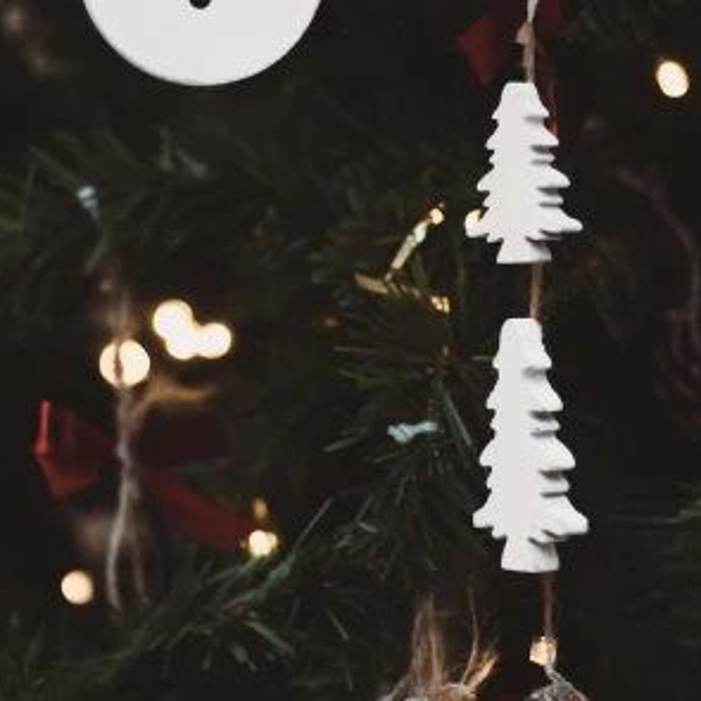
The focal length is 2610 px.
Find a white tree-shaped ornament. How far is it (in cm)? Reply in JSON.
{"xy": [526, 457], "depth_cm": 65.5}
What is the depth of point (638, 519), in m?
0.76
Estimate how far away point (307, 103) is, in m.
0.83
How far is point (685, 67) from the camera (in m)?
0.77
